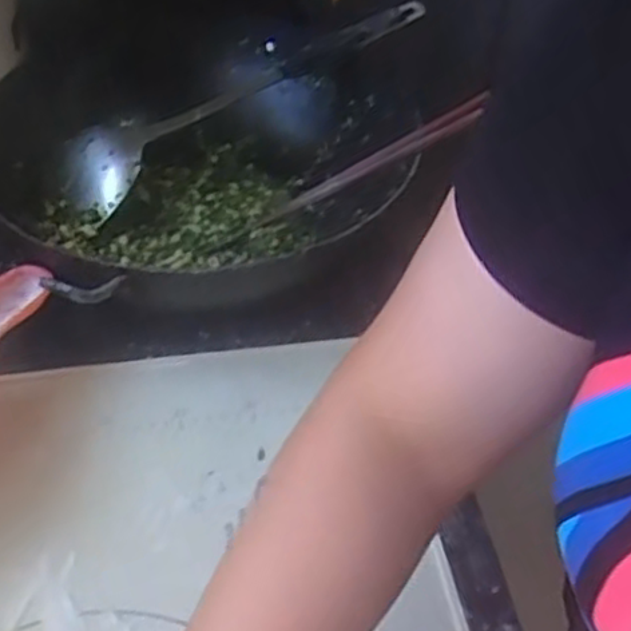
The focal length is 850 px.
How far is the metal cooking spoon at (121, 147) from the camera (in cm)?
69.1
